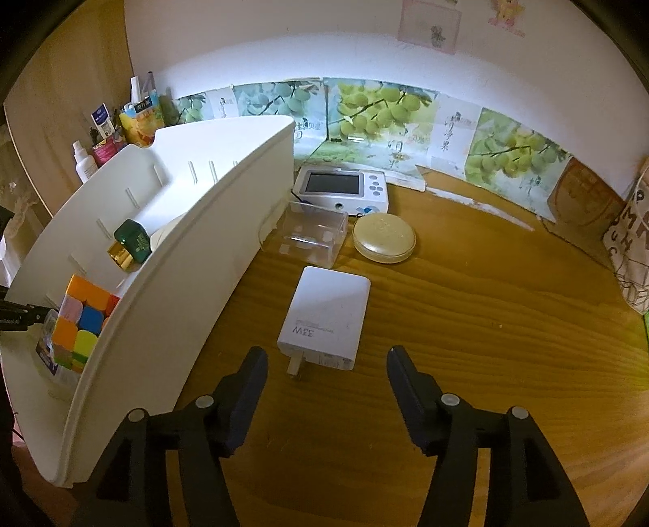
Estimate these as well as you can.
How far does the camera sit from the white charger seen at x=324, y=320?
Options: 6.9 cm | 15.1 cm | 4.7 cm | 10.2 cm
15.1 cm

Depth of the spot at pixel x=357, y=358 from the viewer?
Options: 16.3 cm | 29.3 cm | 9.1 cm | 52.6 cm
16.3 cm

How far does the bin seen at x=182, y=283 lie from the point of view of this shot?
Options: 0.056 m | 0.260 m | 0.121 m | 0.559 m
0.121 m

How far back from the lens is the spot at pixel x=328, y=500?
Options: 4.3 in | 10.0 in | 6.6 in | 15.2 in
4.3 in

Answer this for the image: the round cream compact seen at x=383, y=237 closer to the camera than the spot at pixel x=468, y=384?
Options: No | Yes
No

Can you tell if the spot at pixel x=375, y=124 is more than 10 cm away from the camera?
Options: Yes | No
Yes

